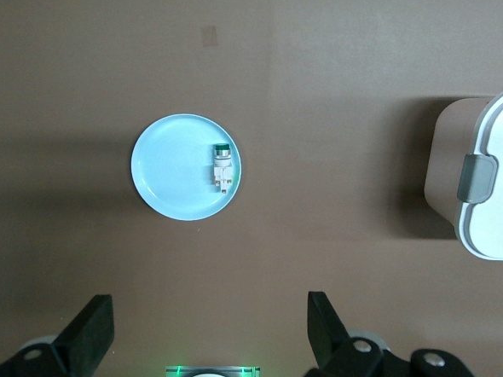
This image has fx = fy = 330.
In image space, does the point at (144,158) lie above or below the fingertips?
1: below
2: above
2
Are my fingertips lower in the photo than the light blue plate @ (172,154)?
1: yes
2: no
1
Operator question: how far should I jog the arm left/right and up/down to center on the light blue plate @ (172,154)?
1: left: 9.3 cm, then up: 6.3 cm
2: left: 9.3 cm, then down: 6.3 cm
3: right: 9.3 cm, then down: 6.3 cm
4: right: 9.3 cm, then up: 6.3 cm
1
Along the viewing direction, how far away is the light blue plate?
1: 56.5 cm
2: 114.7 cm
1
